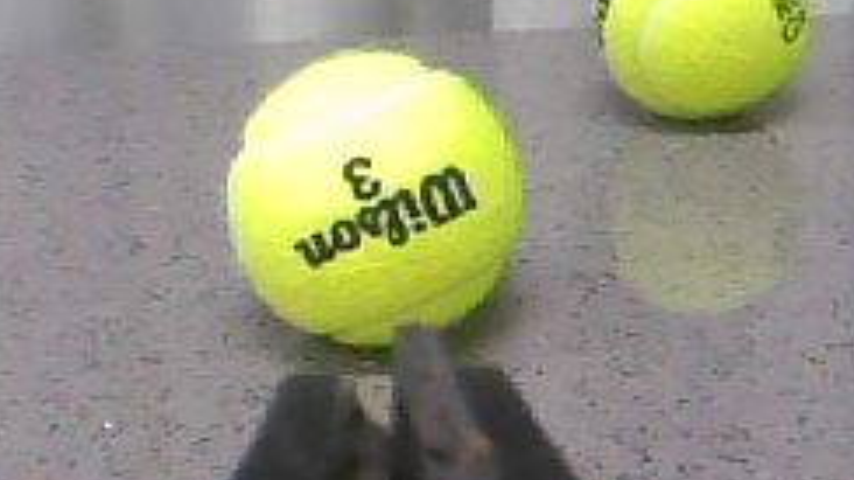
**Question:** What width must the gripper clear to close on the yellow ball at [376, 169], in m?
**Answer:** 0.065 meters

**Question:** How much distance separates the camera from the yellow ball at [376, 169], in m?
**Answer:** 0.372 meters

